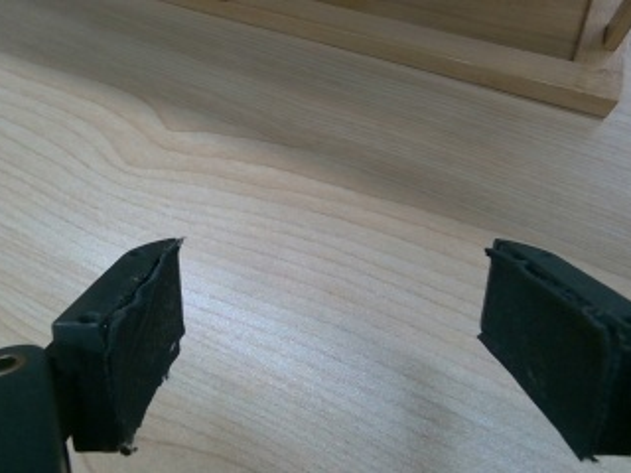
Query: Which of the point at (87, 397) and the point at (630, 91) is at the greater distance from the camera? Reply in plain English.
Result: Of the point at (87, 397) and the point at (630, 91), the one farther from the camera is the point at (630, 91).
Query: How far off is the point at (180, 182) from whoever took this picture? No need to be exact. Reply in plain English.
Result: The z-distance from the camera to the point at (180, 182) is 7 inches.
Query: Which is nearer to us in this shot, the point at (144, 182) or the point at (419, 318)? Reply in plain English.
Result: In this photo, of the point at (144, 182) and the point at (419, 318), the one closer to the camera is the point at (419, 318).
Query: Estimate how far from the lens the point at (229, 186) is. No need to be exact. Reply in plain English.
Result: The distance from the camera to the point at (229, 186) is 7 inches.
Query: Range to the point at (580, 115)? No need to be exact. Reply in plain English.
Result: The distance between the lens and the point at (580, 115) is 8 inches.
